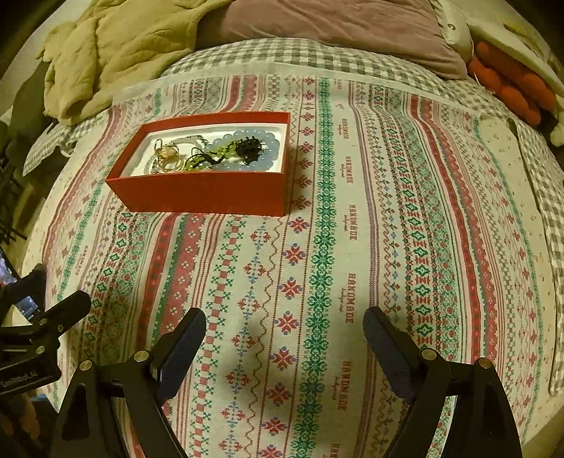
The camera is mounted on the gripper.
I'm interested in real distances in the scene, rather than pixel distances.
Query: Give an estimate of the distance between the spot at pixel (277, 320) and the spot at pixel (314, 217).
Result: It comes to 9.7 centimeters.
Query: Camera distance of the spot at pixel (277, 320)?
Result: Its depth is about 16.1 centimeters.
Query: Is the spot at pixel (379, 267) located more distant from the camera compared to the spot at pixel (405, 197)?
Result: No.
Query: Which would the camera see as farther away: the spot at pixel (353, 259) or the spot at pixel (320, 134)?
Result: The spot at pixel (320, 134), by depth.
Query: I'd like the distance from the camera to the spot at pixel (314, 217).
Result: Looks like 20.2 centimeters.
